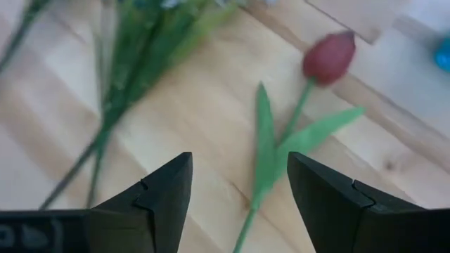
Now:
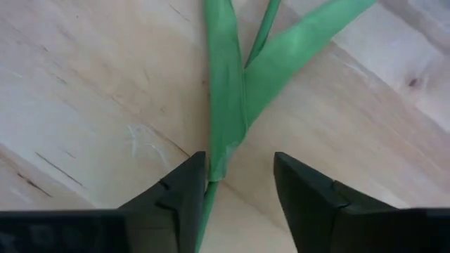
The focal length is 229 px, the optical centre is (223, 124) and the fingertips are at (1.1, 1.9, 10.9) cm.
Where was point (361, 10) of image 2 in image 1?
[352, 119]
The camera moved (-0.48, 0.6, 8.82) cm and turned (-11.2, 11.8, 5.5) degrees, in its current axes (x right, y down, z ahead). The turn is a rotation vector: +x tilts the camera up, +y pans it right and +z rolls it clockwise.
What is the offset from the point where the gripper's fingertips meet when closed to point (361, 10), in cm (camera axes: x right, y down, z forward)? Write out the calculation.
Match in image 1: (352, 119)
Lens distortion: small
With the camera's turn undone = (352, 119) rotated by (11.2, -11.8, -5.5) degrees = (295, 66)
Shift in x = 295 − 361 = -66 px
Pixels from centre = 295 − 223 = 72 px
Depth = (focal length × move right − pixels from centre × move ahead) ÷ shift = (229 × (-0.48) − 72 × 8.82) ÷ (-66) = (-109.92 − 635.04) ÷ (-66) = -744.96 ÷ (-66) = 11.3 cm
Right of the camera = (x − centre x) × depth ÷ focal length = (361 − 223) × 11.3 ÷ 229 = 6.8 cm
Down from the camera = (y − centre y) × depth ÷ focal length = (10 − 124) × 11.3 ÷ 229 = -5.6 cm
Offset = (right, down, depth) − fingertips = (6.8, -5.6, 11.3) − (1.1, 1.9, 10.9) = (5.7, -7.5, 0.4) cm
Between the fingers? no
